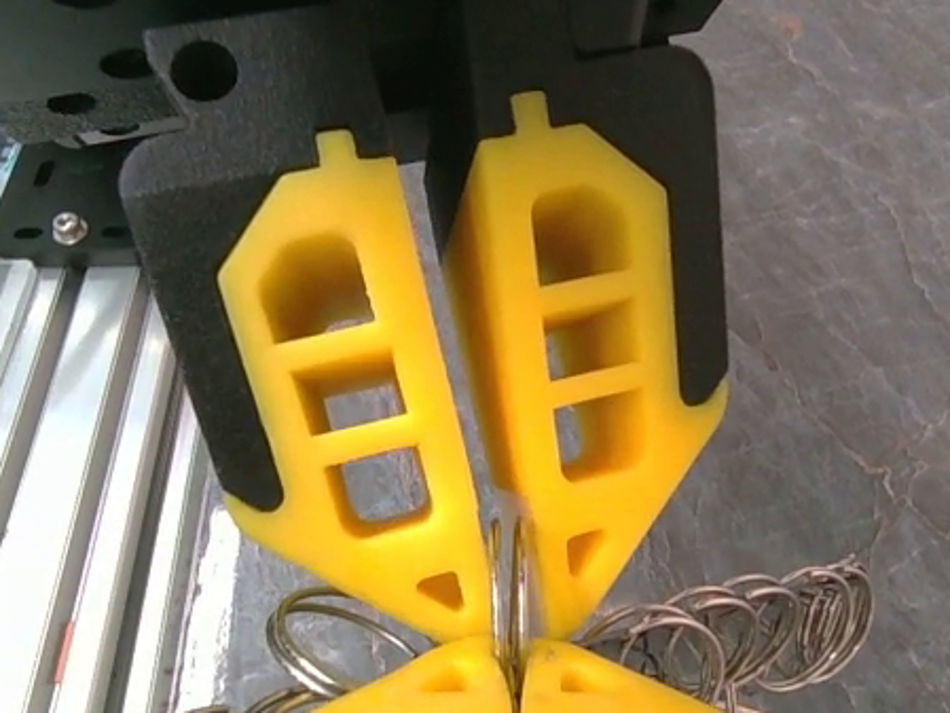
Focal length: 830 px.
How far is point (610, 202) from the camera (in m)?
0.09
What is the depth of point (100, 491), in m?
0.29
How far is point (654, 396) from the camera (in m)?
0.10
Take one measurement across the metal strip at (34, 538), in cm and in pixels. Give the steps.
Real size ≈ 2.8 cm
Edge pixels: (7, 530), (84, 553)
Apparent size = sqrt((84 - 7)^2 + (553 - 530)^2) = 80 px
